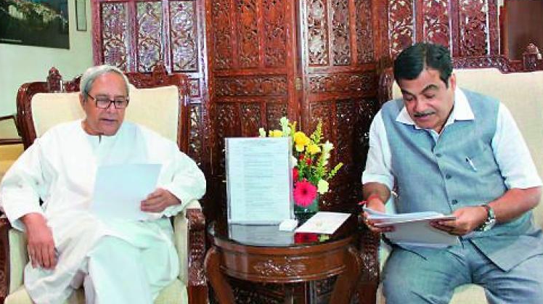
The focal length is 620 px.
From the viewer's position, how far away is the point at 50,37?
7.05 metres

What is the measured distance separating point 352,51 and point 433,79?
1.18m

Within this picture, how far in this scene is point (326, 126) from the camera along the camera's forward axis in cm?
299

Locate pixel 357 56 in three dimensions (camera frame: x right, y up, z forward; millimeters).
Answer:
(413, 460, 2997)

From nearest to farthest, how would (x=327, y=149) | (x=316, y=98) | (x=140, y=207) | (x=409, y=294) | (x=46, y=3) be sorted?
(x=409, y=294) → (x=140, y=207) → (x=327, y=149) → (x=316, y=98) → (x=46, y=3)

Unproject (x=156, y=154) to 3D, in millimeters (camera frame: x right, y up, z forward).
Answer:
(-424, -11, 2302)

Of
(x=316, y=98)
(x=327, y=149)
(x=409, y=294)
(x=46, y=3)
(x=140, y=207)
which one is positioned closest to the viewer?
(x=409, y=294)

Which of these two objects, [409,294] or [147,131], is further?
[147,131]

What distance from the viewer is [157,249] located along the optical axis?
6.86 ft

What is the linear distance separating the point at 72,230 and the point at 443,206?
1174 millimetres

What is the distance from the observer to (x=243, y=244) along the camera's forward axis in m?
2.14

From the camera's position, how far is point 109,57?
306cm

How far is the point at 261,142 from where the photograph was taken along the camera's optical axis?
2319mm

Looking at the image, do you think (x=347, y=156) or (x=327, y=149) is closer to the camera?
(x=327, y=149)

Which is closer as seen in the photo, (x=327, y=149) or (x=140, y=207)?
(x=140, y=207)

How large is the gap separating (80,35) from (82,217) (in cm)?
621

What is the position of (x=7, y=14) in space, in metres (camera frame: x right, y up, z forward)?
(-2.64, 1.38, 6.25)

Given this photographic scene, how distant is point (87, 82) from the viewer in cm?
217

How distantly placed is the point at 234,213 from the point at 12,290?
31.8 inches

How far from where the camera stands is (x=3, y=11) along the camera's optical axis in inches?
243

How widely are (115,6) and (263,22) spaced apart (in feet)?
2.39

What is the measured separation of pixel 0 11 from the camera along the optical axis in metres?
6.11

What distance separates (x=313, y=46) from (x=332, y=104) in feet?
0.95
